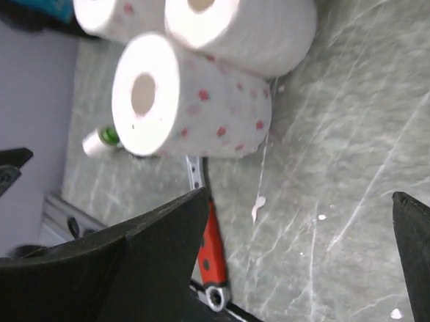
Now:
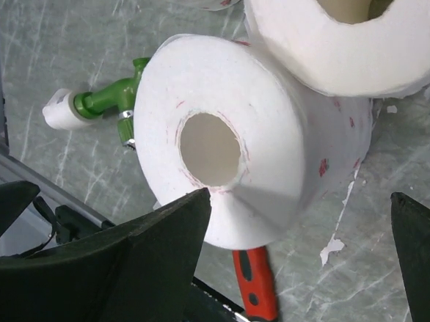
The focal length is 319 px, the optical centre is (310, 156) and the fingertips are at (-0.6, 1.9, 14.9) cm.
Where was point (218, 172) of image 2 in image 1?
[146, 104]
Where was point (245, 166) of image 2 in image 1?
[156, 93]
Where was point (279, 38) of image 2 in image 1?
[177, 29]
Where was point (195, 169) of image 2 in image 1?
[136, 107]
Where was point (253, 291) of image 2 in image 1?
[206, 257]
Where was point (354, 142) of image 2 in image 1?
[245, 102]
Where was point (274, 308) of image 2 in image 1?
[223, 272]
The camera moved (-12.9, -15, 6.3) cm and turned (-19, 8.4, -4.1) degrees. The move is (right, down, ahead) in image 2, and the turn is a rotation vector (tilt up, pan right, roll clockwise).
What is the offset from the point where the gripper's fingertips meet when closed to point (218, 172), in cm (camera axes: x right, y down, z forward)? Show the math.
Match in image 1: (146, 104)
Lens distortion: small
Corrected for the turn = (146, 104) rotated by (19, -8.4, 4.1) degrees = (62, -45)
Disparity in y = -45 - 172 = -217 px
Pixels from centre = -45 - 156 = -201 px
Depth = (focal length · move down - pixels from centre · move ahead) / disparity = (319 · (-15) - (-201) · 6.3) / (-217) = (-4785 - (-1266.3)) / (-217) = -3518.7 / (-217) = 16.2 cm
Right of the camera = (x - centre x) · depth / focal length = (218 - 310) · 16.2 / 319 = -4.7 cm
Down from the camera = (y - centre y) · depth / focal length = (172 - 156) · 16.2 / 319 = 0.8 cm
Offset = (right, down, depth) - fingertips = (-4.7, 0.8, 16.2) - (-0.6, 1.9, 14.9) = (-4.1, -1.1, 1.3) cm
Between the fingers? no
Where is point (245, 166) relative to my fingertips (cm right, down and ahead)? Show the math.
Match in image 1: (156, 93)
Lens distortion: small
Corrected for the turn = (156, 93) rotated by (19, -8.4, 4.1) degrees = (74, -59)
Disparity in y = -59 - 166 = -225 px
Pixels from centre = -59 - 156 = -215 px
Depth = (focal length · move down - pixels from centre · move ahead) / disparity = (319 · (-15) - (-215) · 6.3) / (-225) = (-4785 - (-1354.5)) / (-225) = -3430.5 / (-225) = 15.2 cm
Right of the camera = (x - centre x) · depth / focal length = (245 - 310) · 15.2 / 319 = -3.1 cm
Down from the camera = (y - centre y) · depth / focal length = (166 - 156) · 15.2 / 319 = 0.5 cm
Offset = (right, down, depth) - fingertips = (-3.1, 0.5, 15.2) - (-0.6, 1.9, 14.9) = (-2.5, -1.4, 0.3) cm
Between the fingers? maybe
